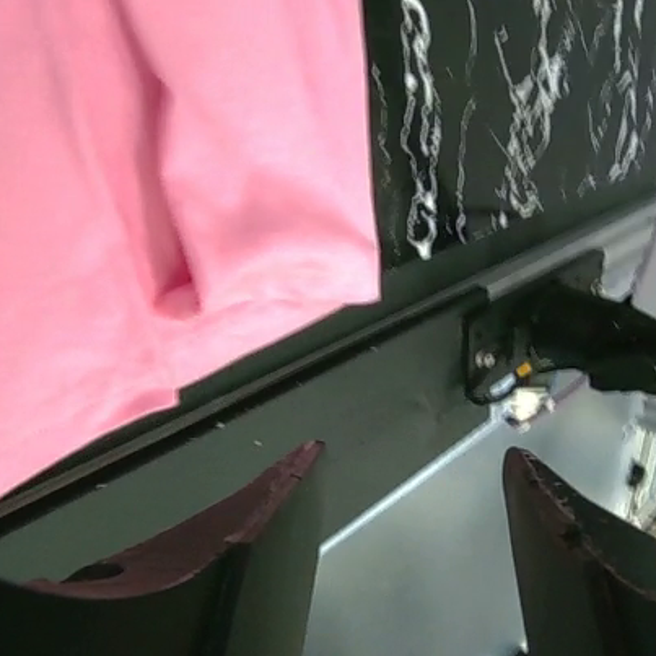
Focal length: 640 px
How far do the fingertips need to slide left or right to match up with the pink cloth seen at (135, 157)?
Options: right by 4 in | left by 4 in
left by 4 in
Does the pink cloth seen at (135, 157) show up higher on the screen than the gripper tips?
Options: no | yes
yes
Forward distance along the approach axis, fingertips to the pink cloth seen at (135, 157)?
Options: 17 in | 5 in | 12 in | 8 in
5 in
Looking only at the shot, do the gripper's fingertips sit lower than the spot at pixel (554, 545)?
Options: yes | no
no
